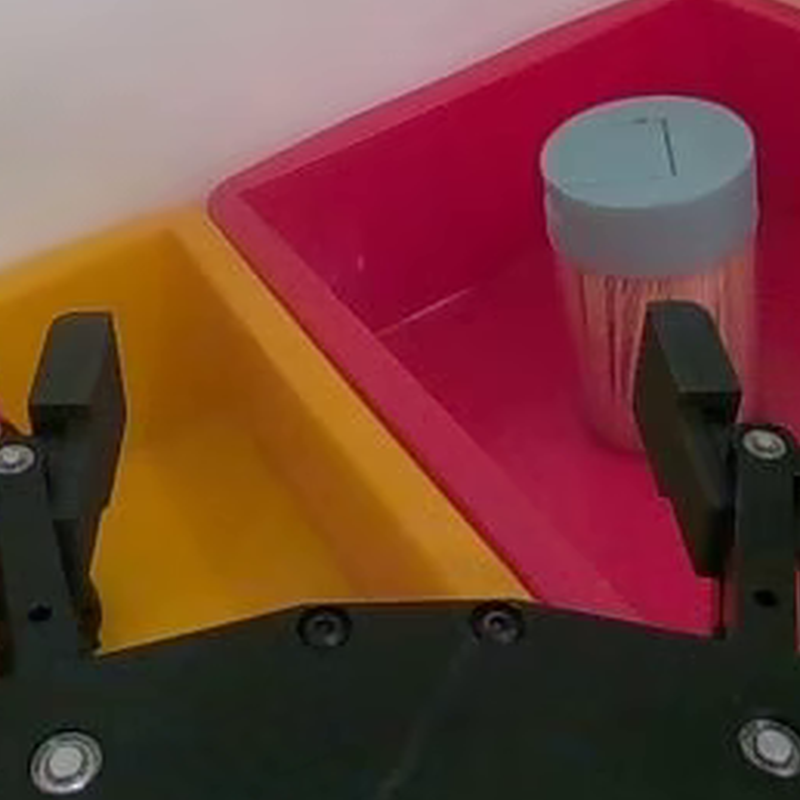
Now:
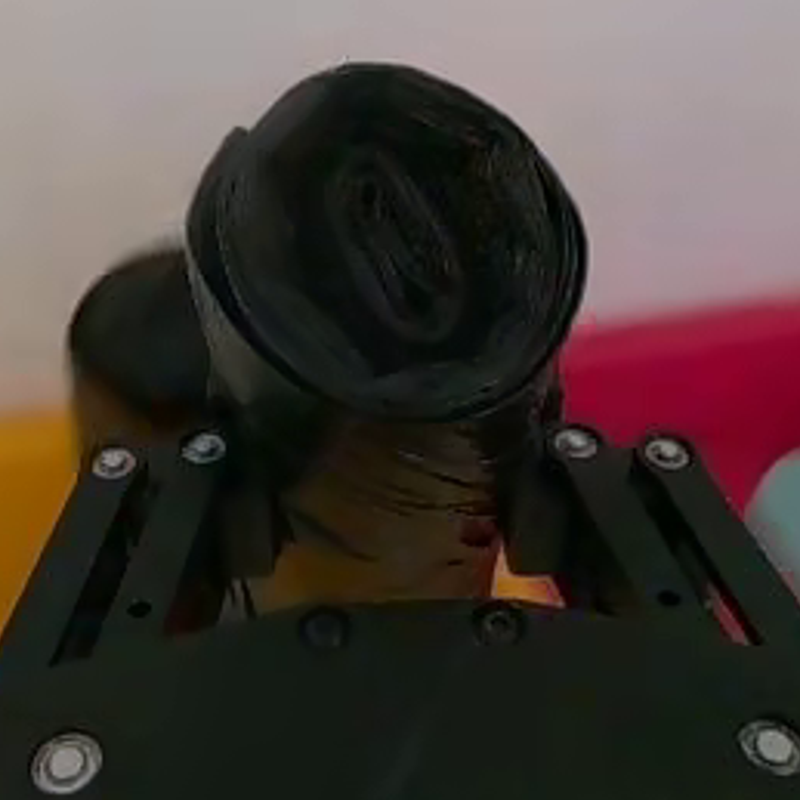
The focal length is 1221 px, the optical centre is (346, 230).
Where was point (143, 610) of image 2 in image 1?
on the gripper
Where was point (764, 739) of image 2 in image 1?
on the gripper
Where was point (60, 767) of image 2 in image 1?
on the gripper
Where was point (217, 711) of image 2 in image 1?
on the gripper
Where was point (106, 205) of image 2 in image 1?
out of view
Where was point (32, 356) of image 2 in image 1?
out of view
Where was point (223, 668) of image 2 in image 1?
on the gripper
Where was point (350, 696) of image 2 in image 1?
on the gripper
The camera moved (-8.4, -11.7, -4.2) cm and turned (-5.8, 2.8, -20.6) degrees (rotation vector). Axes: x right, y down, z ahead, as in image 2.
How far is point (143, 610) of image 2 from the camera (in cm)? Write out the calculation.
Match in image 1: it moves with the camera, so can't triangulate
Depth ≈ 13.8 cm
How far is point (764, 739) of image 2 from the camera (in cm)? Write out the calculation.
Match in image 1: it moves with the camera, so can't triangulate
Depth ≈ 10.4 cm
